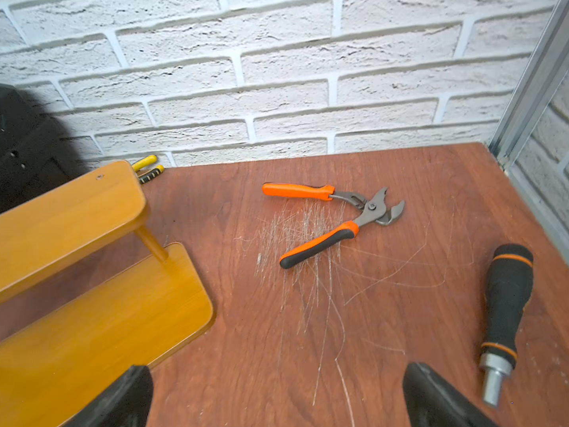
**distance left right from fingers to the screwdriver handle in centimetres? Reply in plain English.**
I'd say 21.2 centimeters right.

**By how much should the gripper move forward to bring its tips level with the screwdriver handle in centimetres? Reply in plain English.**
Roughly 13.2 centimeters.

